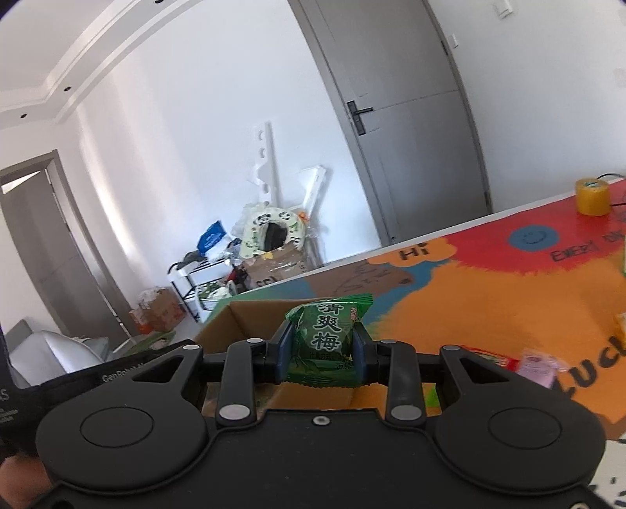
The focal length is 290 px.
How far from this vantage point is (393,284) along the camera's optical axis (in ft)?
1.480

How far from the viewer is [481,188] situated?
5.967 ft

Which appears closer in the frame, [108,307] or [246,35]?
[246,35]

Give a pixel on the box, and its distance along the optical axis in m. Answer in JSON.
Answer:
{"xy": [234, 325], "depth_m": 0.347}

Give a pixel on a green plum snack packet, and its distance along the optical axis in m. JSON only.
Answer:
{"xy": [331, 333], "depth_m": 0.125}

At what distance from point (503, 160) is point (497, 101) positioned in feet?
1.203

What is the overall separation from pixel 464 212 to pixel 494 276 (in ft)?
5.807

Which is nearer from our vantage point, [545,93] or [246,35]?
[545,93]

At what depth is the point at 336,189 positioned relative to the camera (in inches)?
75.60

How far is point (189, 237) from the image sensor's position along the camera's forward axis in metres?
2.183

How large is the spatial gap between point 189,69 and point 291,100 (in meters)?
0.823

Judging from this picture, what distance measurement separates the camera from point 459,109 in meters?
1.607

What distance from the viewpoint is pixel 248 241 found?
5.718 feet

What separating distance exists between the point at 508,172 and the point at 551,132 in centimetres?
58.5

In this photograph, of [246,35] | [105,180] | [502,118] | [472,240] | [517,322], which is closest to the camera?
[517,322]

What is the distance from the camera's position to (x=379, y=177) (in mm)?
1866

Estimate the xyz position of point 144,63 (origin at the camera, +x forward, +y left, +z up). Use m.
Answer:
(1.577, 1.378, 1.517)

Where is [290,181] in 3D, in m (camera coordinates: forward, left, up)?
(1.917, 0.207, 0.522)

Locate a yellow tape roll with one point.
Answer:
[592, 195]

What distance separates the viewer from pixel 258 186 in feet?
6.128
